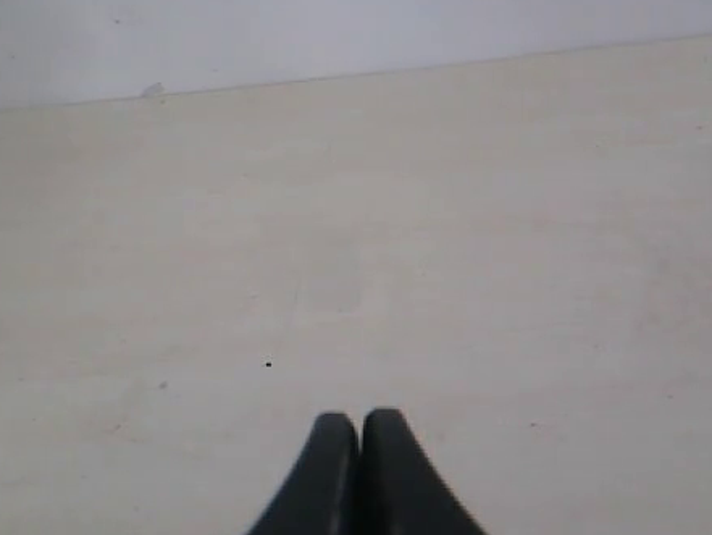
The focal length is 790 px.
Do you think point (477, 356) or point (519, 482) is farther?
point (477, 356)

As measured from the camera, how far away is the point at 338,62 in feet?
2.283

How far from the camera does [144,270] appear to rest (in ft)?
1.636

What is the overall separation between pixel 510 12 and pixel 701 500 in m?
0.463

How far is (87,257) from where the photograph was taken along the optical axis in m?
0.519

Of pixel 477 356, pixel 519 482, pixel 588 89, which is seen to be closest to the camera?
pixel 519 482

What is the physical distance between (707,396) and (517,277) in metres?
0.121

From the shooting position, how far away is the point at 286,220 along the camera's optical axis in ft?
1.721

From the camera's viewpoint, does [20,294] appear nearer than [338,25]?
Yes

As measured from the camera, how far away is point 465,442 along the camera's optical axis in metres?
0.356

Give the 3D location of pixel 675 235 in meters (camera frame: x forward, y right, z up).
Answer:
(0.459, 0.184, 0.019)

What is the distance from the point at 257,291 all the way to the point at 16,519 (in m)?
0.173

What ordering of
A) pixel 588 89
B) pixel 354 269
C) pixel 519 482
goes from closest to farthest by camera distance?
pixel 519 482 → pixel 354 269 → pixel 588 89

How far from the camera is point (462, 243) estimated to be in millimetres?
479

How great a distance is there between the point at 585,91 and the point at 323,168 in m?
0.219

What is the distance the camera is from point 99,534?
0.342 meters

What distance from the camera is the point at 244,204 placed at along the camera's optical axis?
54.9 cm

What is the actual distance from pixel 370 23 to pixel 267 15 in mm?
87

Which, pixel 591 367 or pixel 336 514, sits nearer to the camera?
pixel 336 514

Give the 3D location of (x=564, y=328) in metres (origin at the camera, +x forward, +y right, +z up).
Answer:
(0.407, 0.107, -0.031)

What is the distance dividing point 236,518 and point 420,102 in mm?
401

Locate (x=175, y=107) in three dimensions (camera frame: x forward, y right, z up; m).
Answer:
(0.699, -0.159, 0.140)

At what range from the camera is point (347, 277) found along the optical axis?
46.6 centimetres
